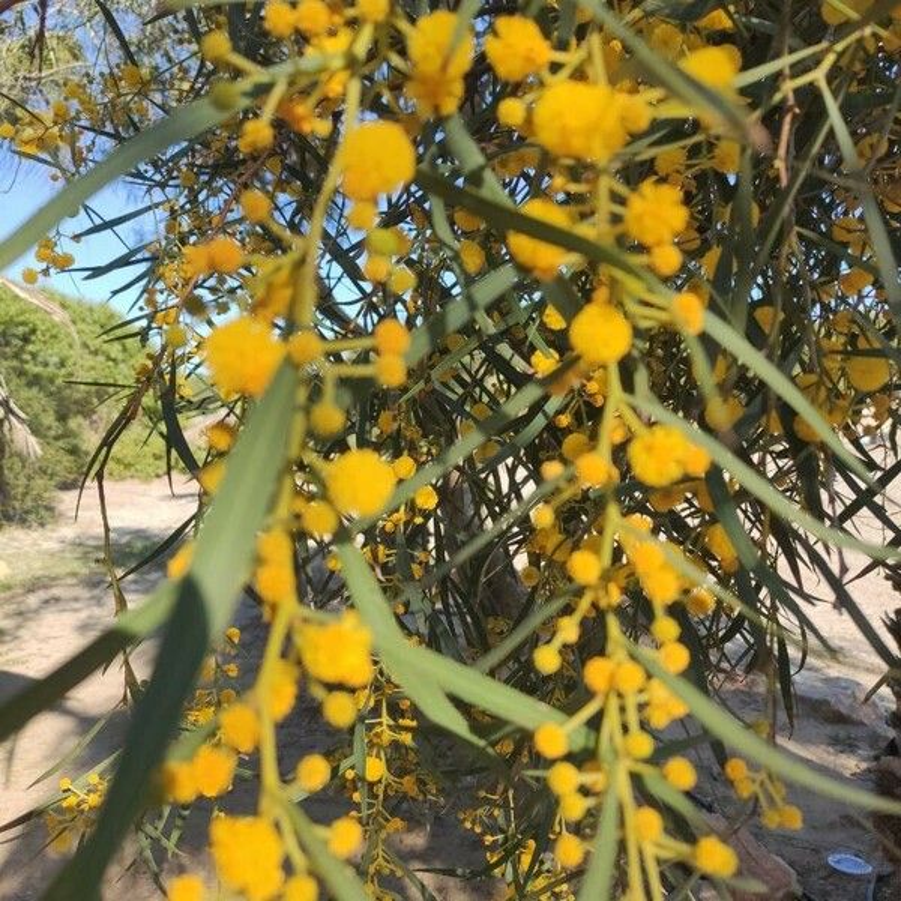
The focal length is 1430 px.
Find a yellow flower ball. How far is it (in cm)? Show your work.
Location: (376, 159)
Edge pixels: (349, 195), (400, 126)
Span in the image = √((400 - 349)² + (195 - 126)²) = 86 px
Physical span ≈ 1.3 cm
Distance from the camera = focal length × physical span / span in the image = 1430 × 1.3 / 86 = 21.6 cm
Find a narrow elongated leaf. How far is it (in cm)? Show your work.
Location: (189, 625)
Edge pixels: (77, 900), (293, 368)
Span in the image = √((293 - 77)² + (900 - 368)²) = 574 px
Physical span ≈ 8.2 cm
Distance from the camera = focal length × physical span / span in the image = 1430 × 8.2 / 574 = 20.4 cm
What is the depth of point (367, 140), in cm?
21.9
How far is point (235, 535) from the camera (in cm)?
20.8
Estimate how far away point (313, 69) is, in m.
0.242
